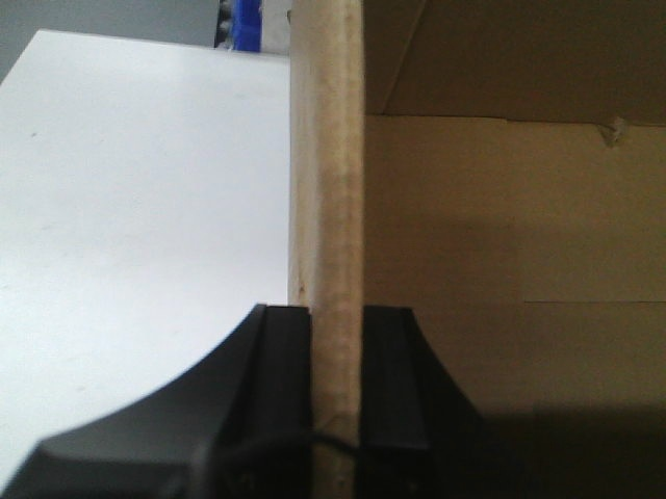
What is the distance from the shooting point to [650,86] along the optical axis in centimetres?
32.0

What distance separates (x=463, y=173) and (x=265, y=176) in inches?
12.77

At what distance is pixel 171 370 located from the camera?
17.20 inches

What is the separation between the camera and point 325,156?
88mm

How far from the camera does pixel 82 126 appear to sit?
64.3 cm

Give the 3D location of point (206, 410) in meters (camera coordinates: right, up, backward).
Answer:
(-0.016, -0.025, -0.071)

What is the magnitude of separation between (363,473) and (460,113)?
0.308m

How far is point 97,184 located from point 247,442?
0.560 metres

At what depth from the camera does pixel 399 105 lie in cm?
33.3

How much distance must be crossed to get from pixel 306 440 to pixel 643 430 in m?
0.321

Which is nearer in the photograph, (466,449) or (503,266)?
(466,449)

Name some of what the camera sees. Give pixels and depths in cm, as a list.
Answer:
- pale counter [134,207]: 56.3 cm
- box [324,207]: 8.5 cm

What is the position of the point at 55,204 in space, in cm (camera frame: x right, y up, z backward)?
(-27.9, 2.4, -54.5)

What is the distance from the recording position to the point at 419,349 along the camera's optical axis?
0.096m

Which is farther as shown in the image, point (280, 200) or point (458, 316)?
point (280, 200)

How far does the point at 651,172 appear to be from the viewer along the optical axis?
1.197 ft

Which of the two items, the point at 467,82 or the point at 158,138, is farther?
the point at 158,138

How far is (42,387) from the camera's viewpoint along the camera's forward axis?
41.1 centimetres
